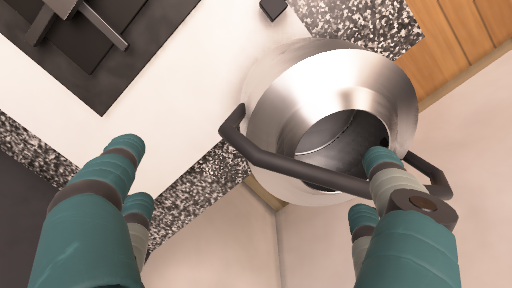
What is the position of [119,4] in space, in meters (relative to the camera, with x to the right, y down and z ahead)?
(-0.206, -0.210, 0.332)

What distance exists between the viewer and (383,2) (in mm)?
345

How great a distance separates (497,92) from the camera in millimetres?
981

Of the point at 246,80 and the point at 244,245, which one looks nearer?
the point at 246,80

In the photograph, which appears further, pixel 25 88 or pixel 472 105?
pixel 472 105

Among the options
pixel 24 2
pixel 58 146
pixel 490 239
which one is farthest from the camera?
pixel 490 239

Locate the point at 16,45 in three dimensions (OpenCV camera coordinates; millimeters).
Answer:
(-394, -162, 362)

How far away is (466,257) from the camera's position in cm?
65.6

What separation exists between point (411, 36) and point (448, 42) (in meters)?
1.174

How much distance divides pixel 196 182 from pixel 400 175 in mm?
441

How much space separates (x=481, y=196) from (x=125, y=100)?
1084mm

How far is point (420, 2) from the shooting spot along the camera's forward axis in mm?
1105

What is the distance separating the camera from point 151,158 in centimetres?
44.3

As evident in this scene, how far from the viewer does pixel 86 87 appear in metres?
0.387

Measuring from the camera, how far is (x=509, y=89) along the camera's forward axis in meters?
0.950

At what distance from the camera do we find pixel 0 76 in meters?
0.386

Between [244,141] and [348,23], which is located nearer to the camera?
[244,141]

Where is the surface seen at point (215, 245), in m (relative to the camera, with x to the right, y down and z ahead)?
(-0.163, 0.409, 0.886)

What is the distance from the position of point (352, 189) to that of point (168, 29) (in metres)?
0.352

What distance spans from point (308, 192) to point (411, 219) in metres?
0.226

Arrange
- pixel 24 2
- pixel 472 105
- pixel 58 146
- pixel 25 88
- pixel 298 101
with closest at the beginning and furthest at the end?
pixel 298 101, pixel 24 2, pixel 25 88, pixel 58 146, pixel 472 105

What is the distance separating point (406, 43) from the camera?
367 mm

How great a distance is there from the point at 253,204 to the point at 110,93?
1.107 meters
